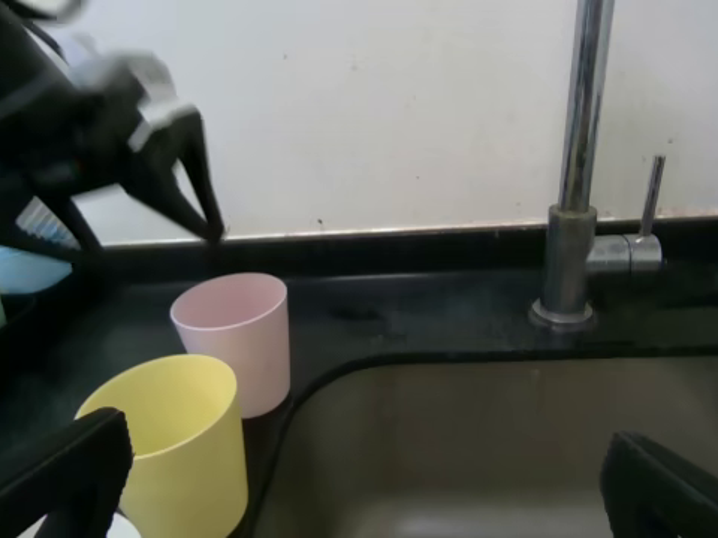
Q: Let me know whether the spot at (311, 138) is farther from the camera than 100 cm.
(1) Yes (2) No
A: 2
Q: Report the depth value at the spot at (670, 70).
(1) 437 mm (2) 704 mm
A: 1
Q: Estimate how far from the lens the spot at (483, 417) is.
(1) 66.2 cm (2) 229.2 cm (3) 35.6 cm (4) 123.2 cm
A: 3
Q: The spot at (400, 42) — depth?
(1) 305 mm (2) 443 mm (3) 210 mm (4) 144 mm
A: 2
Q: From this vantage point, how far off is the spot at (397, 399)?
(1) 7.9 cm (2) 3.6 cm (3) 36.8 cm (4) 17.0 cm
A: 3
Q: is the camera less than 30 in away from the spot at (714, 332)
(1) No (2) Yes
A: 2
